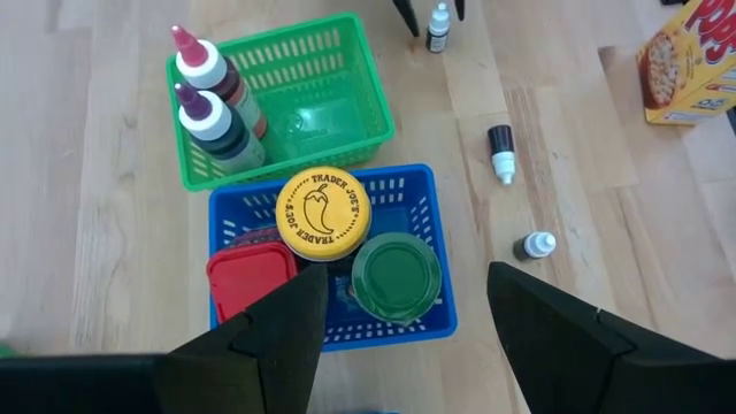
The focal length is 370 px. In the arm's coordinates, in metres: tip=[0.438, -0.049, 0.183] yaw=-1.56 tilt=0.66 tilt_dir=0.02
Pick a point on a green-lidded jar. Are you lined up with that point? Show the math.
Green-lidded jar: pixel (396, 276)
Spot straight below the gripper: (395, 297)
Offset right in the picture ≈ 0.001 m
Offset up in the picture ≈ 0.010 m
Picture right, in the arm's axes = (cos(yaw), sin(yaw)) = (cos(-1.56), sin(-1.56)) = (0.011, -1.000)
Picture up, in the arm's axes = (-sin(yaw), cos(yaw)) = (1.000, 0.011)
Move = offset right × picture right + offset up × picture up = 0.001 × (0.011, -1.000) + 0.010 × (1.000, 0.011) = (0.010, -0.001) m
Target = tip + move = (0.438, -0.049) + (0.010, -0.001) = (0.448, -0.050) m
Distance to move = √(0.010² + (-0.001)²) = 0.010 m
Lined up (within 0.02 m)? 0.010 < 0.02, so yes
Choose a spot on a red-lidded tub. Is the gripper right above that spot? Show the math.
Red-lidded tub: pixel (251, 282)
Spot straight below the gripper: (395, 297)
Offset right in the picture ≈ -0.075 m
Offset up in the picture ≈ 0.010 m
Picture right, in the arm's axes = (cos(yaw), sin(yaw)) = (cos(-1.56), sin(-1.56)) = (0.011, -1.000)
Picture up, in the arm's axes = (-sin(yaw), cos(yaw)) = (1.000, 0.011)
Move = offset right × picture right + offset up × picture up = -0.075 × (0.011, -1.000) + 0.010 × (1.000, 0.011) = (0.009, 0.075) m
Target = tip + move = (0.438, -0.049) + (0.009, 0.075) = (0.447, 0.026) m
Distance to move = √(0.009² + 0.075²) = 0.076 m
Lined up (within 0.02 m)? 0.076 ≥ 0.02, so no
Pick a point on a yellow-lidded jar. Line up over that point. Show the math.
Yellow-lidded jar: pixel (326, 213)
Spot straight below the gripper: (395, 297)
Offset right in the picture ≈ -0.035 m
Offset up in the picture ≈ 0.042 m
Picture right, in the arm's axes = (cos(yaw), sin(yaw)) = (cos(-1.56), sin(-1.56)) = (0.011, -1.000)
Picture up, in the arm's axes = (-sin(yaw), cos(yaw)) = (1.000, 0.011)
Move = offset right × picture right + offset up × picture up = -0.035 × (0.011, -1.000) + 0.042 × (1.000, 0.011) = (0.042, 0.035) m
Target = tip + move = (0.438, -0.049) + (0.042, 0.035) = (0.480, -0.014) m
Distance to move = √(0.042² + 0.035²) = 0.055 m
Lined up already (within 0.02 m)? 0.055 ≥ 0.02, so no
